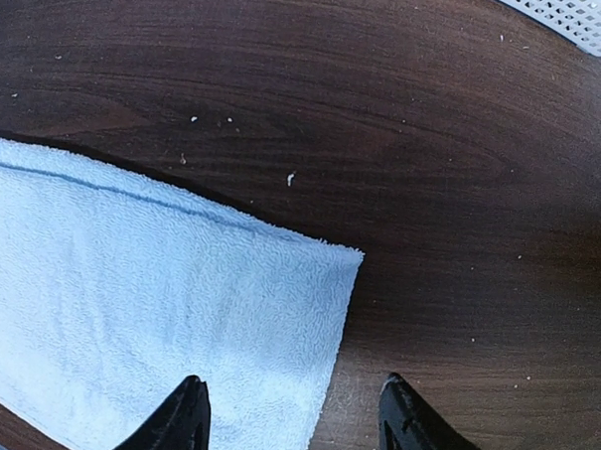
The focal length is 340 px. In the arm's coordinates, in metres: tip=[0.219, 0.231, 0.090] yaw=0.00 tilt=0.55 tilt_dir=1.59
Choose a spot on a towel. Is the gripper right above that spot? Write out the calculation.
Towel: at (116, 284)
Spot straight below the gripper: (295, 339)
Gap right in the image: about -0.097 m
Gap up in the image: about 0.027 m
Image right, in the arm's axes = (cos(yaw), sin(yaw)) = (cos(0.00), sin(0.00)) = (1.000, 0.000)
Image up, in the arm's axes = (-sin(yaw), cos(yaw)) = (0.000, 1.000)
Move = gap right * image right + gap up * image up = -0.097 * (1.000, 0.000) + 0.027 * (0.000, 1.000) = (-0.097, 0.027) m
Goal = tip + move = (0.219, 0.231) + (-0.097, 0.027) = (0.122, 0.258) m
Length of the move = sqrt((-0.097)^2 + 0.027^2) = 0.101 m
Lined up (within 0.02 m)? 0.101 >= 0.02, so no
